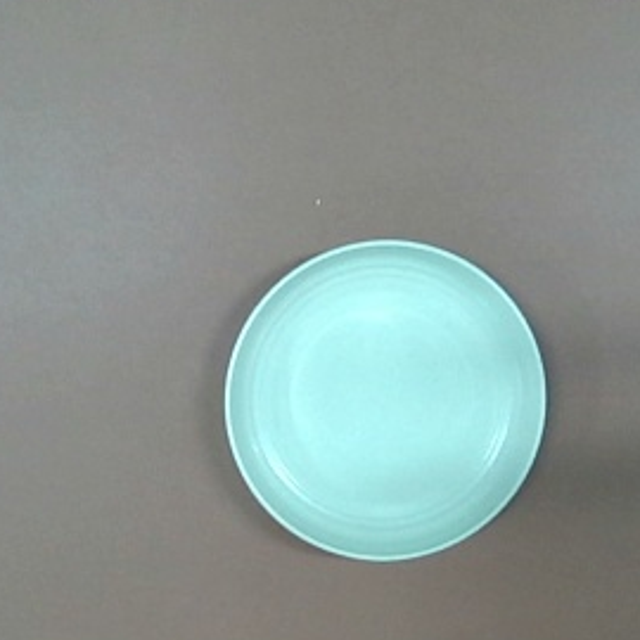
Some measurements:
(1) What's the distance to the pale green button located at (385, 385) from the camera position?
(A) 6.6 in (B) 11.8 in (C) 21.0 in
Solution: (C)
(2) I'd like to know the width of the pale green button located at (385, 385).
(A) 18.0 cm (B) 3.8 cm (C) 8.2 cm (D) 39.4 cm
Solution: (A)
